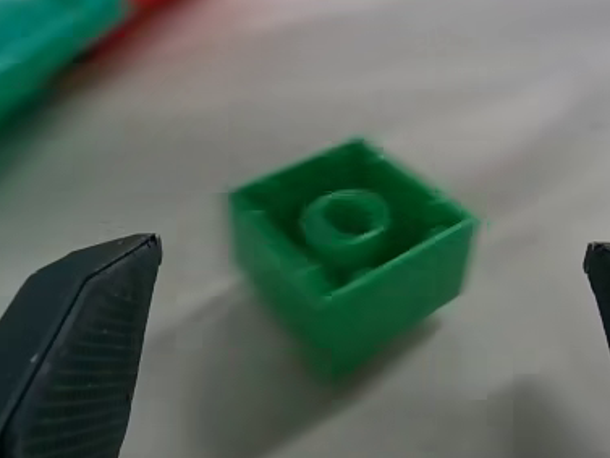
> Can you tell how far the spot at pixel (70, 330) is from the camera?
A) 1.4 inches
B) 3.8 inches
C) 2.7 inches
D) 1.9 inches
C)
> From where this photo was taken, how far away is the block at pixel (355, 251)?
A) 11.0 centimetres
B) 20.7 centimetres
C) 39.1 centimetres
A)
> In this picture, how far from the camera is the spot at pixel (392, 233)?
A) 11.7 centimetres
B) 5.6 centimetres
A)
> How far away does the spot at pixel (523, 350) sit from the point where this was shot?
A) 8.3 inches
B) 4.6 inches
B)
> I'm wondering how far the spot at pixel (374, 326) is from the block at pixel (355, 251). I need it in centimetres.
1.4 centimetres
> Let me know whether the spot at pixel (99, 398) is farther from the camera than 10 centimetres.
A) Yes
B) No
B)
